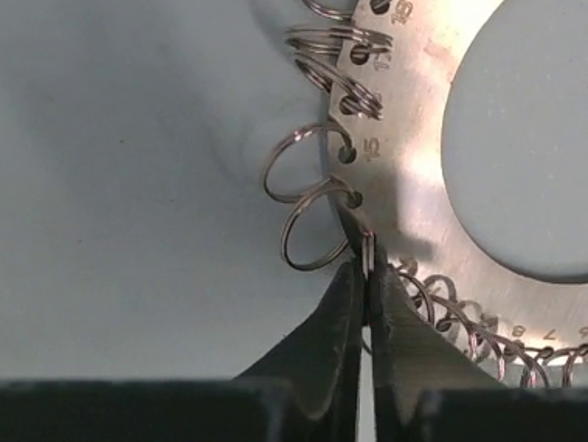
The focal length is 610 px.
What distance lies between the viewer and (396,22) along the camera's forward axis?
129 millimetres

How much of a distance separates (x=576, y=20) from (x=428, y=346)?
8.8 centimetres

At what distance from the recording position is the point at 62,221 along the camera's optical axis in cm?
14.3

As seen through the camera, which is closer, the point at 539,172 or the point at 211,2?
the point at 211,2

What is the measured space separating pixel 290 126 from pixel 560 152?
68mm

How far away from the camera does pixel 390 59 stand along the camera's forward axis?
0.435 feet

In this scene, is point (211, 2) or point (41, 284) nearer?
point (211, 2)

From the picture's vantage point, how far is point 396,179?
0.144 m

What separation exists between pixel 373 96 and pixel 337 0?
0.072ft

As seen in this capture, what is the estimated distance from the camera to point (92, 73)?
0.130 meters

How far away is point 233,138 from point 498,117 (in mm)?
63

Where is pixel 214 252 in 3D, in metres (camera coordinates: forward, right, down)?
(0.149, -0.018, 0.007)

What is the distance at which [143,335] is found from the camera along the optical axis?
0.157m

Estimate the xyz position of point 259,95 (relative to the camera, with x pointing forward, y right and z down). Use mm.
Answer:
(134, -7, -28)

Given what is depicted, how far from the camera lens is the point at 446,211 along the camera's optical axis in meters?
0.149

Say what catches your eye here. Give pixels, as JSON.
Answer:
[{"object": "keyring", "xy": [413, 61]}]

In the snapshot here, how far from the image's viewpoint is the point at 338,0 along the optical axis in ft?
0.418
